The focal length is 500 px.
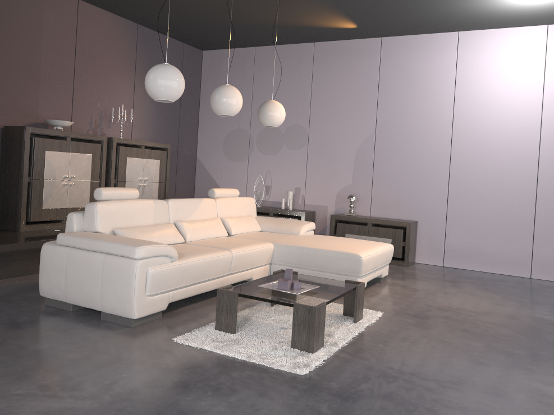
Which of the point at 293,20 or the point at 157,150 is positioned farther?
the point at 157,150

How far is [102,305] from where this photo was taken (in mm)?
3326

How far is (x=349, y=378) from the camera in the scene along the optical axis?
265 cm

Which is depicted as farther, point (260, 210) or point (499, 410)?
point (260, 210)

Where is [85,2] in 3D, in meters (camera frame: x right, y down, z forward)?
(-2.33, -2.50, 5.95)

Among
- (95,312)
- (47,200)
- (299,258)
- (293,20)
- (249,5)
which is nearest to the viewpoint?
(95,312)

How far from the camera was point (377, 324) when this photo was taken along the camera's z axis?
366 centimetres

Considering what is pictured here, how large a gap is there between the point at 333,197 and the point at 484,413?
4.84 meters

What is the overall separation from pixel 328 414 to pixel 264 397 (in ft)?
1.03

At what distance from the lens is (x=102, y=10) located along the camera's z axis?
6.19 meters

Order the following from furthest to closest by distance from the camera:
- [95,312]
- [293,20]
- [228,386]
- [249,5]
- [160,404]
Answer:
[293,20]
[249,5]
[95,312]
[228,386]
[160,404]

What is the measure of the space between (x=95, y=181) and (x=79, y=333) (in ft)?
10.2

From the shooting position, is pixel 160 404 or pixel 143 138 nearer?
pixel 160 404

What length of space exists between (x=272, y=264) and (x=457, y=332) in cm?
184

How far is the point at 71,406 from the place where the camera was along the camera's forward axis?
2175 mm

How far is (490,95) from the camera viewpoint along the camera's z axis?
604cm

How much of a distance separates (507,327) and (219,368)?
2324 mm

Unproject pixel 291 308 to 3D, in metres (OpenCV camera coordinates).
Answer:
(0.11, 0.78, 3.90)

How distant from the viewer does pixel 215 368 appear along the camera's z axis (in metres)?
2.67

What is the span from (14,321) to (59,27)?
150 inches

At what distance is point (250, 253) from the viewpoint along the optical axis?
4.37m

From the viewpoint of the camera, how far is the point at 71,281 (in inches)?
136

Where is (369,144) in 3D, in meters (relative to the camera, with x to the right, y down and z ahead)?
(1.27, -0.86, 6.78)
